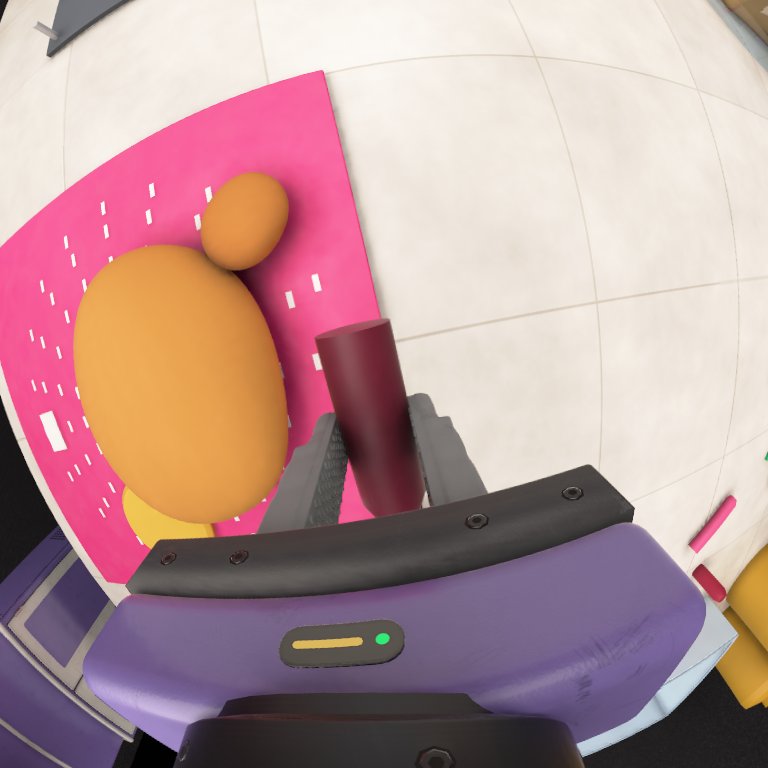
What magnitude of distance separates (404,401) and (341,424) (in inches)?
1.23

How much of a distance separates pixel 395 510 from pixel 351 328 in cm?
9.1

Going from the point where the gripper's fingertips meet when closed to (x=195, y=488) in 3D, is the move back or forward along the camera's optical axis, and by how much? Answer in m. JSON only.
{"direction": "forward", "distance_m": 0.073}

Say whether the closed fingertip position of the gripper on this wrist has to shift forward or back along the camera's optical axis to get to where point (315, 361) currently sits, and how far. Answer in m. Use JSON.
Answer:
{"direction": "forward", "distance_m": 0.158}

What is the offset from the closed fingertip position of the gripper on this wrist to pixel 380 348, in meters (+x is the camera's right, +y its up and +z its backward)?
(0.002, 0.036, 0.034)

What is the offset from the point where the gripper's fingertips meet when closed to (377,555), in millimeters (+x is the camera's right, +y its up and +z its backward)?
(2, -11, 123)

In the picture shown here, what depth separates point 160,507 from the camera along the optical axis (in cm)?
27.1

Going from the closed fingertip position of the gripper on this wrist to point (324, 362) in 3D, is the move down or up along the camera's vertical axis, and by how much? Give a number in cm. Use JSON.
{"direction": "up", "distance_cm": 3.0}

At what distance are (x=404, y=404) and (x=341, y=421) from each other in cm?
3.0

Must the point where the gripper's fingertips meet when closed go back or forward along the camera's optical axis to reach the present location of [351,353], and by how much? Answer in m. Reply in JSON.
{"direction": "back", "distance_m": 0.037}

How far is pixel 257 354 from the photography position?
27.5 cm

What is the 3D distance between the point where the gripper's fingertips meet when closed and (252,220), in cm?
19.1

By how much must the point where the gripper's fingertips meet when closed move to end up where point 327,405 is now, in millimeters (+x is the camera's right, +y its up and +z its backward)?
(-54, -1, -173)

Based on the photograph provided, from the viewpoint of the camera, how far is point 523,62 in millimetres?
262

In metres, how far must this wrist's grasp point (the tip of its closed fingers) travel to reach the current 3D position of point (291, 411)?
0.197

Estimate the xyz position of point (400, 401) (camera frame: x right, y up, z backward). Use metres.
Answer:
(0.007, -0.008, -0.162)

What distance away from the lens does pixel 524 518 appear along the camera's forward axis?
0.200 feet

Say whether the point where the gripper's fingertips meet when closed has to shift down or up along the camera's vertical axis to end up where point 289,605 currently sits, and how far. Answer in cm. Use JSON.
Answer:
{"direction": "down", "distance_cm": 1.7}

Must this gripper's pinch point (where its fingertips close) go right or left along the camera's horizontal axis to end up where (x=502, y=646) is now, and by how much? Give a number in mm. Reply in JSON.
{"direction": "right", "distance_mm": 19}

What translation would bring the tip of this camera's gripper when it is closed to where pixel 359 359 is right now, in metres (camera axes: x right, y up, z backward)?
(-0.007, 0.031, 0.036)
